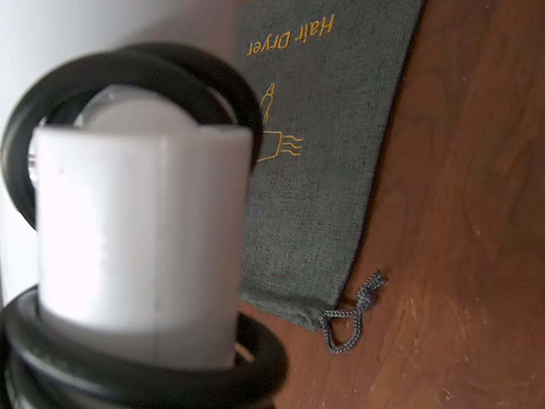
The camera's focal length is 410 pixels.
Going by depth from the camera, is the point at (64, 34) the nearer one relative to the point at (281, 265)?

yes

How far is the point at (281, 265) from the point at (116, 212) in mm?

251 millimetres

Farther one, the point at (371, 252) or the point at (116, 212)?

the point at (371, 252)

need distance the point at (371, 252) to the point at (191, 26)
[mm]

207 millimetres

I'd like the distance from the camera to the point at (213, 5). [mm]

78 millimetres

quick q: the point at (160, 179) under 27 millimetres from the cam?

no

